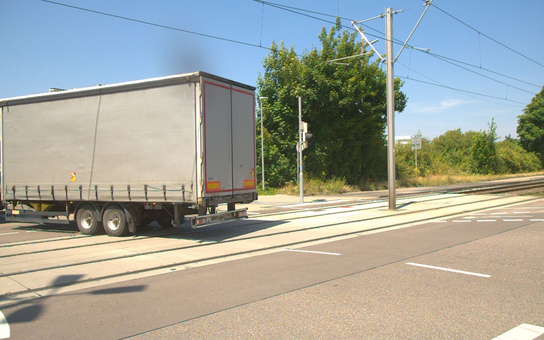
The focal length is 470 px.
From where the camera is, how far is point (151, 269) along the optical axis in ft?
26.5

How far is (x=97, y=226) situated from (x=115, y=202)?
2.47 feet

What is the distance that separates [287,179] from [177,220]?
15823 millimetres

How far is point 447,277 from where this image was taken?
6537 mm

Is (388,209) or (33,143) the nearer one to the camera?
(33,143)

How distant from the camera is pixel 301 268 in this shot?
7.62m

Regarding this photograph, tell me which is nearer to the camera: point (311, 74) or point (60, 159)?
point (60, 159)

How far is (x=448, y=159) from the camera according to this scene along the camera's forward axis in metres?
46.6

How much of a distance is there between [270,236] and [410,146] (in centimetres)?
3182

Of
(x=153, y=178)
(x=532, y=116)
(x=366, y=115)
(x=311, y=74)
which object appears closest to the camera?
(x=153, y=178)

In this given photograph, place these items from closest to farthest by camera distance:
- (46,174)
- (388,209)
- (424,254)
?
(424,254)
(46,174)
(388,209)

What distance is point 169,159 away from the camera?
11.0m

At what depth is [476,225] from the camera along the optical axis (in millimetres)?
12082

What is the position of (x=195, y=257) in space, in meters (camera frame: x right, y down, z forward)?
(-1.49, 1.62, 9.08)

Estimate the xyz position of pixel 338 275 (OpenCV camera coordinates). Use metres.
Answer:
(0.99, 1.50, 6.99)

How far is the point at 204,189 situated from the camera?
34.6 feet

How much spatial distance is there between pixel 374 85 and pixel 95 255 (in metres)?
26.2

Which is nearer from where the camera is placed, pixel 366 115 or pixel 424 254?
pixel 424 254

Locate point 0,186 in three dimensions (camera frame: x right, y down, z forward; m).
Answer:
(-8.83, 0.50, 15.31)

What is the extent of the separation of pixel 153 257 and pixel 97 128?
459 cm

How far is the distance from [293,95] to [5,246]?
19228 mm

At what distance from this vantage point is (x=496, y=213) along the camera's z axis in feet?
48.6

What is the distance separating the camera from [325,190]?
28.9m
